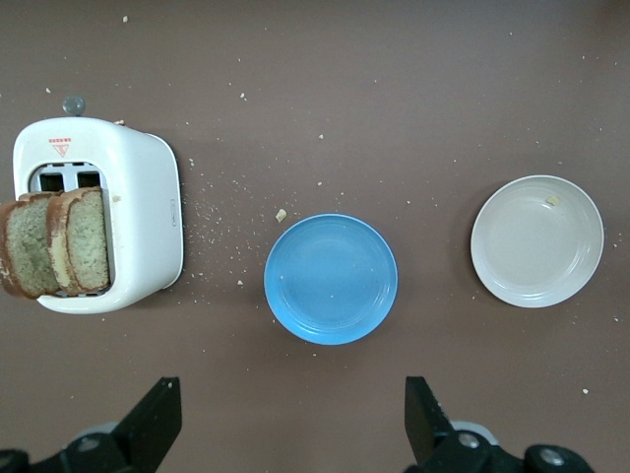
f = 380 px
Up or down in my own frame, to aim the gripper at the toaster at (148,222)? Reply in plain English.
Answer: In the gripper frame, pointing straight at the toaster at (148,222) requires the gripper to move up.
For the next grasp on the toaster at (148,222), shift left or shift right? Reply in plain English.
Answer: Compared with the jaws, the toaster at (148,222) is off to the left.
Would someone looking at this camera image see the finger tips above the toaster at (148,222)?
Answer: No.
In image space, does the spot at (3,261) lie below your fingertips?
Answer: No.
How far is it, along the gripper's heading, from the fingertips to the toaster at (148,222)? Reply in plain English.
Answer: The fingertips would draw level with the toaster at (148,222) after a forward move of 30 centimetres.
